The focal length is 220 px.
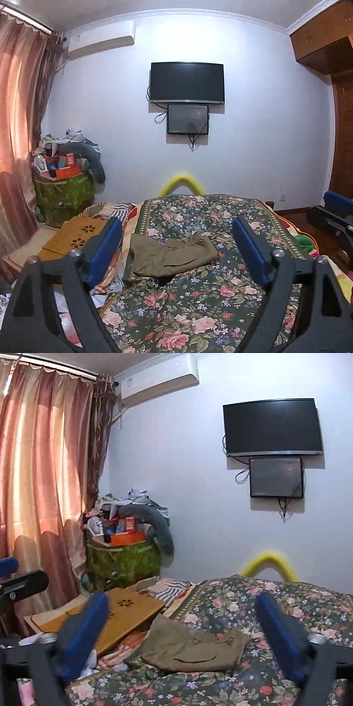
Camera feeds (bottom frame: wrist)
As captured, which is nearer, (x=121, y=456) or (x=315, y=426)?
(x=315, y=426)

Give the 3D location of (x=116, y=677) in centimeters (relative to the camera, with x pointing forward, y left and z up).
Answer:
(46.0, 16.3, -39.2)

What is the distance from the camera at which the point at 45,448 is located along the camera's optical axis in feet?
5.136

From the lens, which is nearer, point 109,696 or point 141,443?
point 109,696

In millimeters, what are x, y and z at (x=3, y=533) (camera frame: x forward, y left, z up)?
(1267, 1324, -14)

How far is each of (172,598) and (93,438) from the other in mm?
1813

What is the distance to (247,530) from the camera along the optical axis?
162.9 centimetres

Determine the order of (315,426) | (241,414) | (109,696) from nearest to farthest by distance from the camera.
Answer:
1. (109,696)
2. (315,426)
3. (241,414)

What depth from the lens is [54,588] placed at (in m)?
1.560

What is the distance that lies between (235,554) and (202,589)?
0.835 meters

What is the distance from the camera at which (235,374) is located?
1452mm

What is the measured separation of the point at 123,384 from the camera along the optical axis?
6.203ft

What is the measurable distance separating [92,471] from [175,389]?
1177mm

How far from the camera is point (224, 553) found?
1.753m

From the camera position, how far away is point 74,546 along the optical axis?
1861mm

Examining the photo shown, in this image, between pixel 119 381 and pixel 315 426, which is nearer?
pixel 315 426

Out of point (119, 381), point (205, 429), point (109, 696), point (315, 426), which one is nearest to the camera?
point (109, 696)

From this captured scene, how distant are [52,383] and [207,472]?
70.13 inches

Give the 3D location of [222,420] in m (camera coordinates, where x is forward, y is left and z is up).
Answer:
(1.593, -0.371, 0.901)

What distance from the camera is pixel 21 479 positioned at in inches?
54.78

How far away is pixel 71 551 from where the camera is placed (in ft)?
6.006

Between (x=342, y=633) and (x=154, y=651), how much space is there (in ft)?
1.987

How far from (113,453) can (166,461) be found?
2.429 feet
